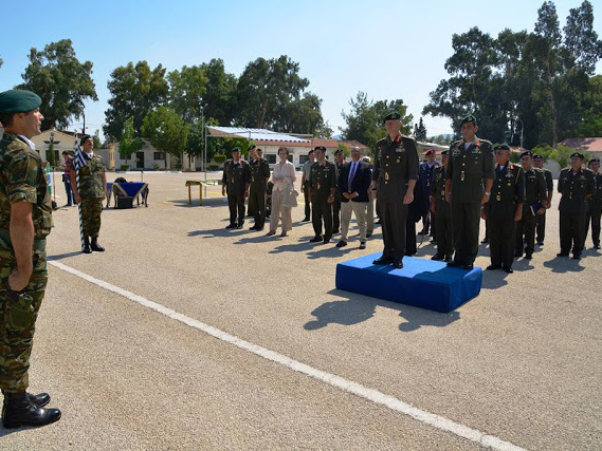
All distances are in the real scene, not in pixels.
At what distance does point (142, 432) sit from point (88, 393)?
0.75 metres

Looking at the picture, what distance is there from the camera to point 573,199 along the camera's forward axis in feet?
30.4

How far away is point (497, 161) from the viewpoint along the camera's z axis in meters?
8.17

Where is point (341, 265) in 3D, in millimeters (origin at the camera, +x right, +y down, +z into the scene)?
(535, 535, 6376)

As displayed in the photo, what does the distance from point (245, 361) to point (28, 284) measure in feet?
5.94

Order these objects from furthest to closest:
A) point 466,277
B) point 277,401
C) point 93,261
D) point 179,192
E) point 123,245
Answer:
point 179,192, point 123,245, point 93,261, point 466,277, point 277,401

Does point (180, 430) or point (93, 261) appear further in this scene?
point (93, 261)

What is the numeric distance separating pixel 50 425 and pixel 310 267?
4.96 m

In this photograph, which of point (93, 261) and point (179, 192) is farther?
point (179, 192)

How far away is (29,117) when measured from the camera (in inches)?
120

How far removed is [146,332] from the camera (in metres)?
4.72

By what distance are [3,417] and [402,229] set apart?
4.79m

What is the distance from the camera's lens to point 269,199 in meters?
14.4

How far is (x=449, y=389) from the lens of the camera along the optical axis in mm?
3589

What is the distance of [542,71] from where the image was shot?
2570 inches

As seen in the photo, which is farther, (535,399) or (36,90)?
(36,90)

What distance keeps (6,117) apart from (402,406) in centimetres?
319

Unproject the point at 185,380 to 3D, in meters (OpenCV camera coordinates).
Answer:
(-0.89, 1.20, 3.68)

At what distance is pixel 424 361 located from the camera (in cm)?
408

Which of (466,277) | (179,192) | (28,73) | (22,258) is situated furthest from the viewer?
(28,73)

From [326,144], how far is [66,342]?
69570 mm

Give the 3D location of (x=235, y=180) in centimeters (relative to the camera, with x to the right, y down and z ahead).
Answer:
(-163, -113, 1187)

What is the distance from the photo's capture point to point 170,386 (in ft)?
11.8
